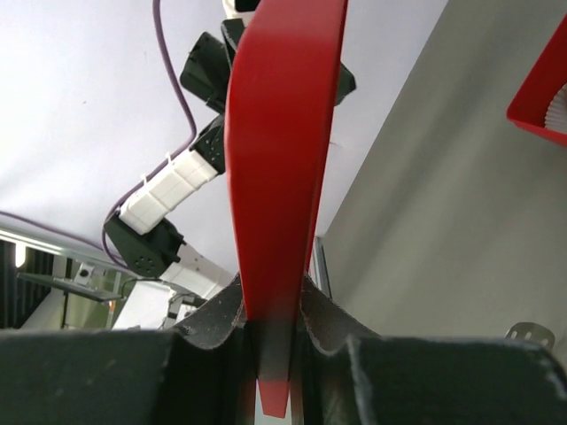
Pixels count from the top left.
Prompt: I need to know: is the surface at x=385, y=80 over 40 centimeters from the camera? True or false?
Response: true

